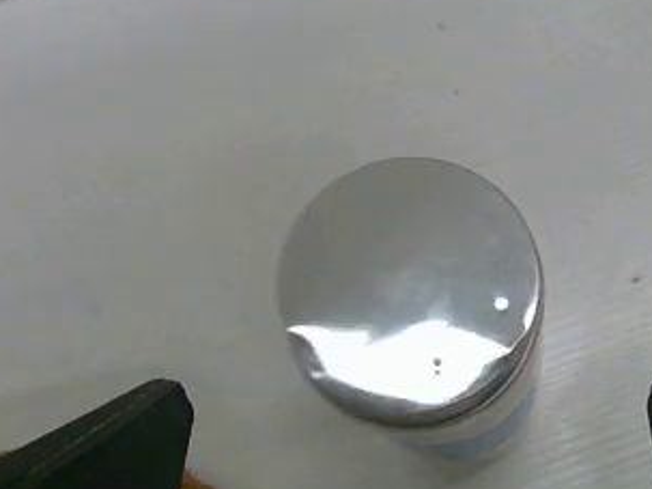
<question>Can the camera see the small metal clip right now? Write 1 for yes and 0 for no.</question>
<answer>0</answer>
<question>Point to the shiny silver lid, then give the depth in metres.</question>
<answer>column 412, row 289, 0.18 metres</answer>
